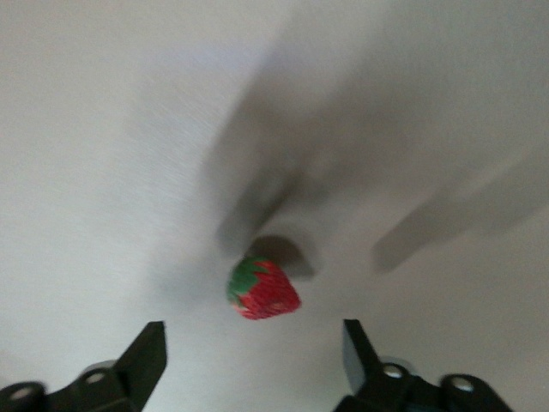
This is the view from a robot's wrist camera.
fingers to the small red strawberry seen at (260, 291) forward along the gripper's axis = 0.7 cm
